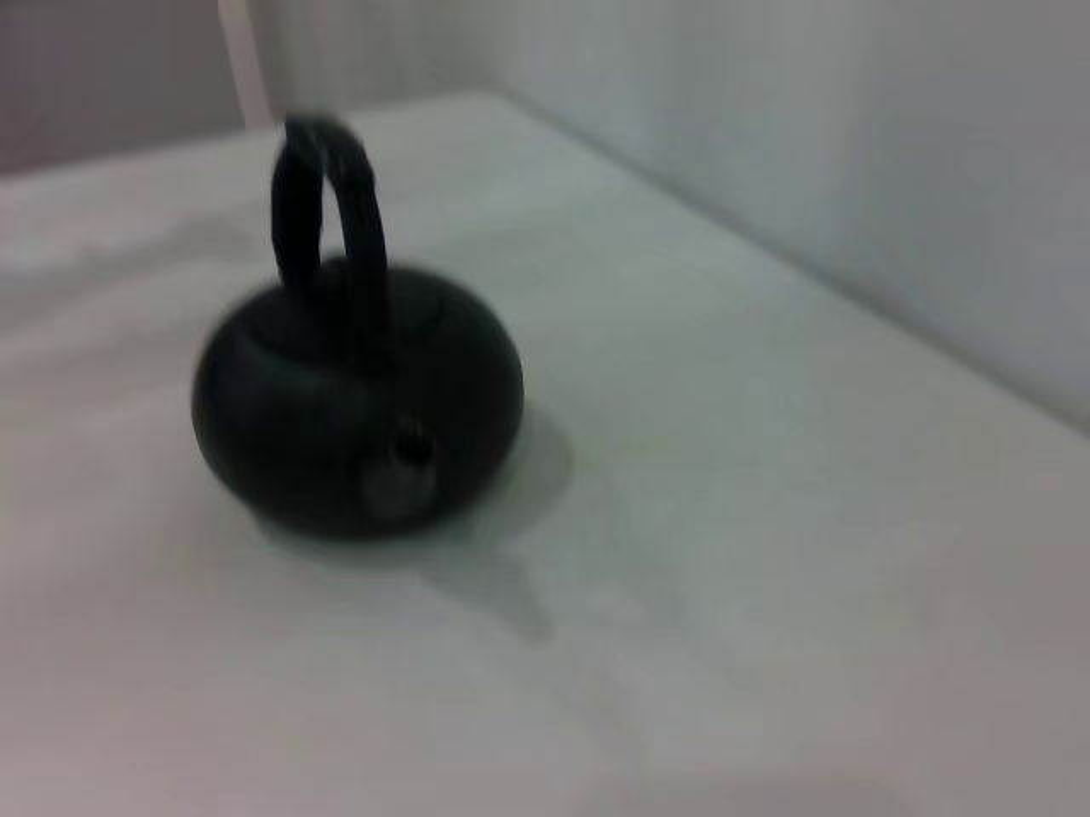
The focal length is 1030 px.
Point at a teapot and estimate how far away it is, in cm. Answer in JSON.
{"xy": [358, 409], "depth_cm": 35.4}
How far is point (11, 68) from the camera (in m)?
1.10
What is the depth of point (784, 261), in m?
0.57
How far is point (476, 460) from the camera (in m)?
0.38
